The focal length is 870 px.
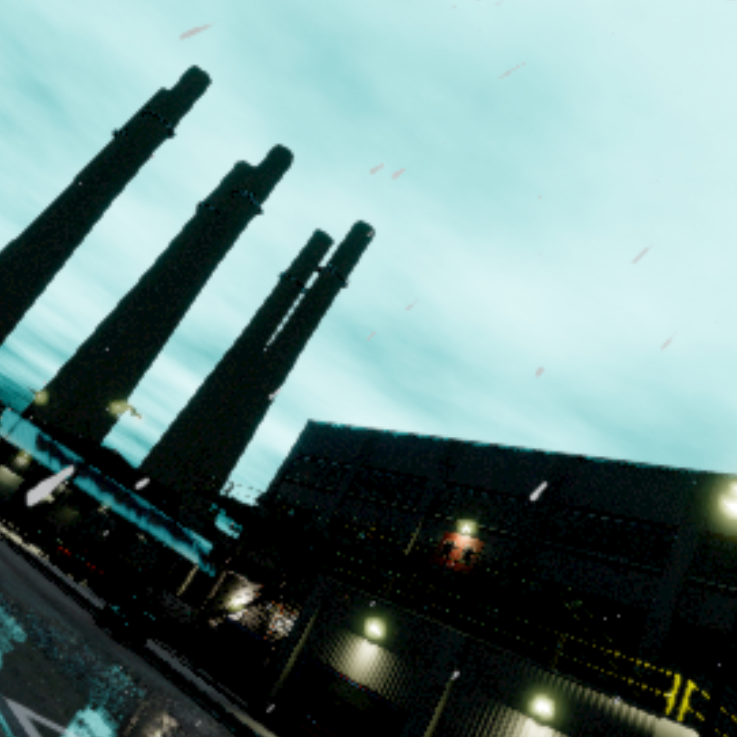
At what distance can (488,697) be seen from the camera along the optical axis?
86.1 ft

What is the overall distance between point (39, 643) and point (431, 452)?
101ft

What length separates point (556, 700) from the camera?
80.2 ft

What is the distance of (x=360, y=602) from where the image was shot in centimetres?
3294

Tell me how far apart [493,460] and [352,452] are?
1280 cm

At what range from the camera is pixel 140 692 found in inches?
920

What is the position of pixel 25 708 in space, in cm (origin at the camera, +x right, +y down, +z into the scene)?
(-444, 422, 1337)

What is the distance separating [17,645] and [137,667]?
11152 mm

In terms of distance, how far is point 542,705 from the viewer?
2450 centimetres

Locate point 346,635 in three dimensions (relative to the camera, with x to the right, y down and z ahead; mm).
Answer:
(-454, 8425, 32504)

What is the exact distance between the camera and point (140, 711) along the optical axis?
65.9 feet

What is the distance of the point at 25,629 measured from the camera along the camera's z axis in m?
21.6

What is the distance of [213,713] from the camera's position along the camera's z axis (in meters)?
28.6

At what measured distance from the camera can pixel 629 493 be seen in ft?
122

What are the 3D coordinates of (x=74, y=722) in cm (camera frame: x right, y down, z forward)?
(-414, 481, 1459)
